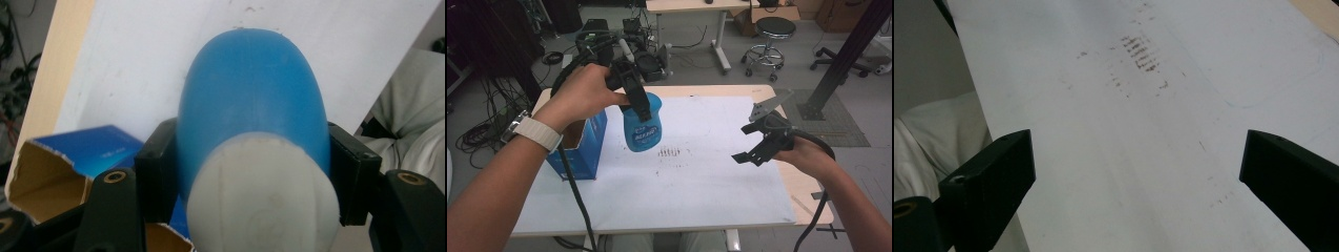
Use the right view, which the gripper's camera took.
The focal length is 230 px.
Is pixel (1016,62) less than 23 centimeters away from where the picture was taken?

no

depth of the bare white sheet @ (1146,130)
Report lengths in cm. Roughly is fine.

I'd estimate 30 centimeters.

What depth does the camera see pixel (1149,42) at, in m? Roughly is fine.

Around 0.35 meters.

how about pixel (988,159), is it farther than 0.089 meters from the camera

no

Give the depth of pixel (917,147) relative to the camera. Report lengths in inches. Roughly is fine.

About 16 inches from the camera.

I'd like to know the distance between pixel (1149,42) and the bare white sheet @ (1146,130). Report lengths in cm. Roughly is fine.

Best guess: 14 centimeters.

